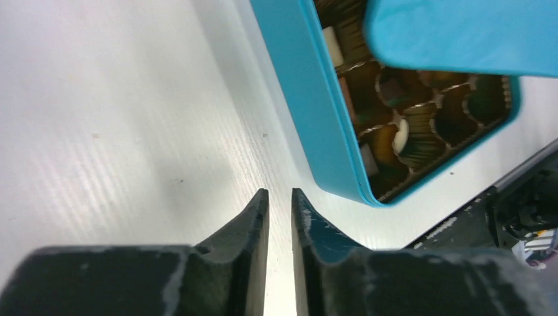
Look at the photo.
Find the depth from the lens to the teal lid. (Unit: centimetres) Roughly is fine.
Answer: about 16 centimeters
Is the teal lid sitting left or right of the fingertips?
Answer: right
